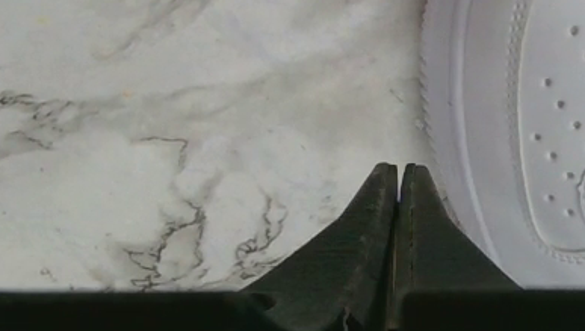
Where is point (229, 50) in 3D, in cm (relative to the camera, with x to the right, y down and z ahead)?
(-1.9, -3.7, 21.5)

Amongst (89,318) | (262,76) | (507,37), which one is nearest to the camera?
(89,318)

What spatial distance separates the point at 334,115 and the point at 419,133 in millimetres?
31

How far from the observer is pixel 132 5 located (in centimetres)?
20.8

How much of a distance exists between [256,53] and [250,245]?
7.4cm

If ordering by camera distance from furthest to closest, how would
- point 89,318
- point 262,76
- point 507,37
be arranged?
point 262,76
point 507,37
point 89,318

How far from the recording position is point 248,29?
21.2 centimetres

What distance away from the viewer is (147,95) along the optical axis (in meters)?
0.222

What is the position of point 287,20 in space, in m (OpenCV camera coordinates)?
(-0.001, -0.046, 0.211)

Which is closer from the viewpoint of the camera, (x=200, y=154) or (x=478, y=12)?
(x=478, y=12)

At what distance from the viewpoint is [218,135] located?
22.9 cm

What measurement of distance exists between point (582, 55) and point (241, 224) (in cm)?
13.6

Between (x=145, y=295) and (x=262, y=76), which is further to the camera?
(x=262, y=76)

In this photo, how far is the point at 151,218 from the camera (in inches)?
9.60

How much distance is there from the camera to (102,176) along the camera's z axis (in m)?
0.235

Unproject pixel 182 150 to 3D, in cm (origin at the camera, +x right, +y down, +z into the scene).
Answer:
(-3.5, -0.6, 23.1)

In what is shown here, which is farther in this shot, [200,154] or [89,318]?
[200,154]

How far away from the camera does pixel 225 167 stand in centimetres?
23.5

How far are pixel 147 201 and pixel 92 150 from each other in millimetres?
25

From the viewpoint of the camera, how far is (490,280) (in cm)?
8.0

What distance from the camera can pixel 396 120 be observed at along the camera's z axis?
22.8cm

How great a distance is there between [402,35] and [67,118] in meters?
0.110

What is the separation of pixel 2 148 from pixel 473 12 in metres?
0.154
